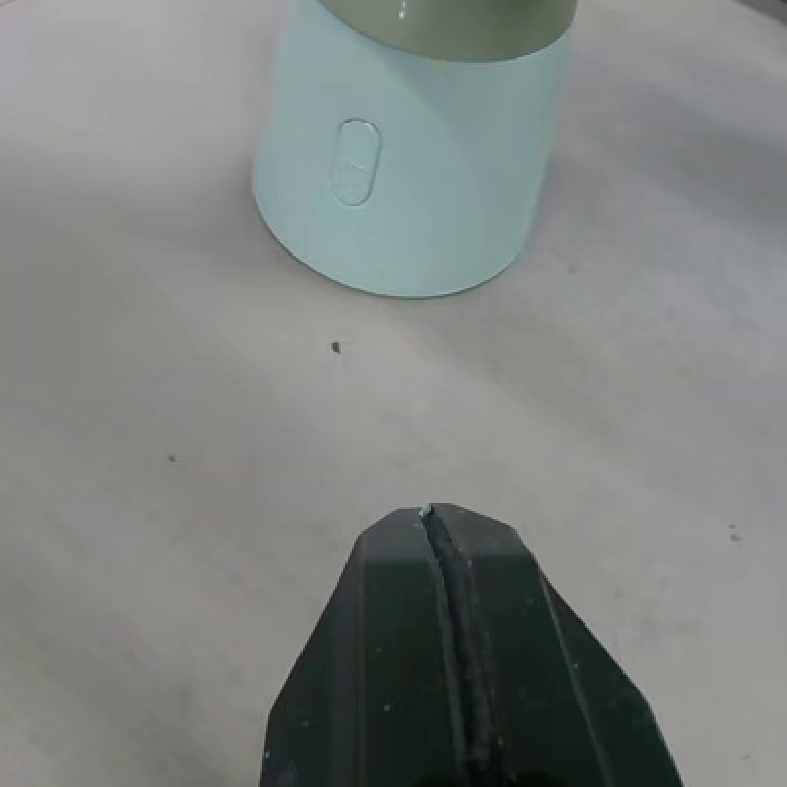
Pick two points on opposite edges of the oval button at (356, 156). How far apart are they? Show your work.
Physical size ~ 2.0 cm
Endpoints: (348, 205), (363, 121)
Apparent size = sqrt((363 - 348)**2 + (205 - 121)**2) = 85 px
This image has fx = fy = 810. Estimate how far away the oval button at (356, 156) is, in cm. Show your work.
Depth = focal length * physical size / apparent size = 810 * 2.0 / 85 = 19.1 cm
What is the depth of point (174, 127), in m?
0.24
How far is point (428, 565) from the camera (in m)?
0.08
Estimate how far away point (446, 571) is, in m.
0.08
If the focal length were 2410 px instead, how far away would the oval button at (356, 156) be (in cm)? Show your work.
Depth = focal length * physical size / apparent size = 2410 * 2.0 / 85 = 56.7 cm
